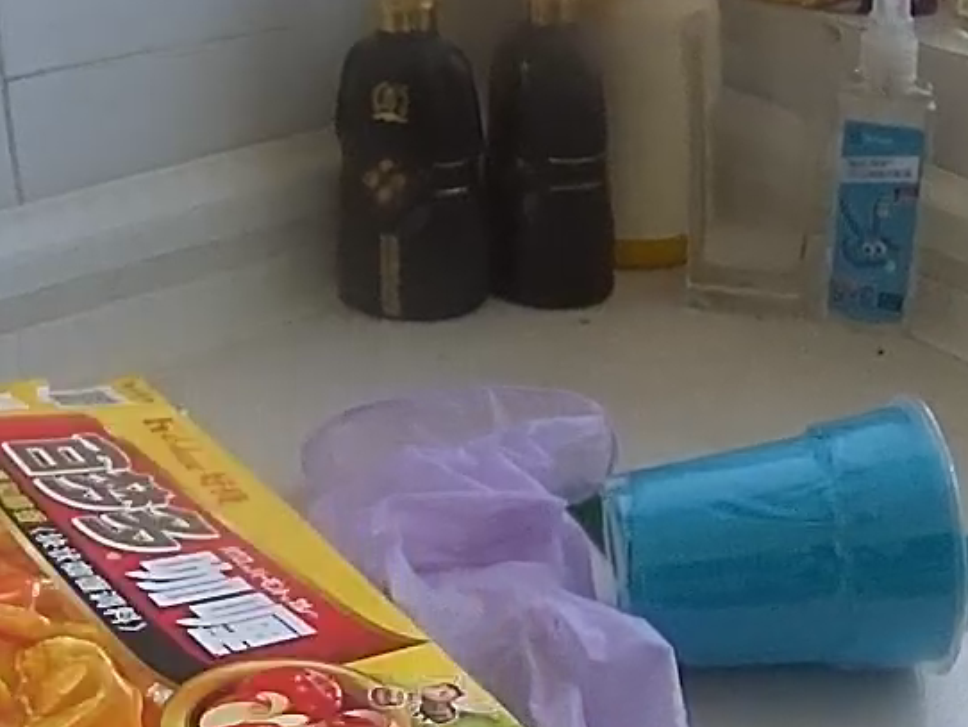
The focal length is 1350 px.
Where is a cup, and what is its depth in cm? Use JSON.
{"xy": [827, 543], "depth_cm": 29.1}
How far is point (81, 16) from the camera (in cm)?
44.4
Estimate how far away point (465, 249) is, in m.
0.494
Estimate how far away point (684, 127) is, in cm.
49.7
